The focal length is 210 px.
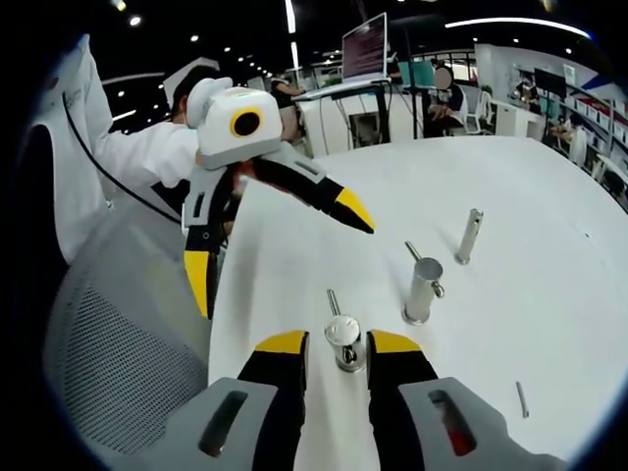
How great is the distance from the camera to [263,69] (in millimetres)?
3479

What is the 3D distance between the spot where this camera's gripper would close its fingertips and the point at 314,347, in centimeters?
4.6

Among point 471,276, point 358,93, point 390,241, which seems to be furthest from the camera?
point 358,93

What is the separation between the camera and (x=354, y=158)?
0.445 metres

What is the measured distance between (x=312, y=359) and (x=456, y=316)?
129mm

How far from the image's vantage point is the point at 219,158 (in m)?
0.150

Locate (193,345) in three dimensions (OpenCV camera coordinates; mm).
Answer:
(-157, 124, 188)

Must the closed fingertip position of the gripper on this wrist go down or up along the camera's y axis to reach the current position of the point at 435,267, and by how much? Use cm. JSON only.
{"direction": "up", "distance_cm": 4.5}

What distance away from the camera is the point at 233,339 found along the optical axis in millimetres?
176

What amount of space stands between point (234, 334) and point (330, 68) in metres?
5.341

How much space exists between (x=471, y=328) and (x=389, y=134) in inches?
31.61

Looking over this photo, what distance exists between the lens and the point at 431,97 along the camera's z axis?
1.621 m

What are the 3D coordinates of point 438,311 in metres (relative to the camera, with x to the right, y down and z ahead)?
(0.098, 0.062, 0.159)

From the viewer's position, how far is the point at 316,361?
15.0 centimetres

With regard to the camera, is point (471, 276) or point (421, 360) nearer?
point (421, 360)

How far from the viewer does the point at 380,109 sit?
2.232 ft

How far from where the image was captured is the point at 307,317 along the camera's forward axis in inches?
7.23

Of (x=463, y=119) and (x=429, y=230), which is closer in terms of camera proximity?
(x=429, y=230)

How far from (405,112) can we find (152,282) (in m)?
2.154

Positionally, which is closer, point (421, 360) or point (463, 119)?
point (421, 360)

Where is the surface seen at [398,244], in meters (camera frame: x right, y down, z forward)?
(0.081, 0.004, 0.228)

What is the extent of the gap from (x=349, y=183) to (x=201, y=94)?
28.0 centimetres

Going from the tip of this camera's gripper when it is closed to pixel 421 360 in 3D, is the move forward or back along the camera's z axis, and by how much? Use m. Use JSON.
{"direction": "back", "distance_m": 0.057}

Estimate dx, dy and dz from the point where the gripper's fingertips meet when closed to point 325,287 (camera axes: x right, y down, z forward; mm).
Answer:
(-6, -16, 80)

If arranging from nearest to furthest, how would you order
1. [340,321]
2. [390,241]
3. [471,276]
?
1. [340,321]
2. [471,276]
3. [390,241]

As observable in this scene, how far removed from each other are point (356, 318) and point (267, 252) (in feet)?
0.478

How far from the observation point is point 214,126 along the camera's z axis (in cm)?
12.5
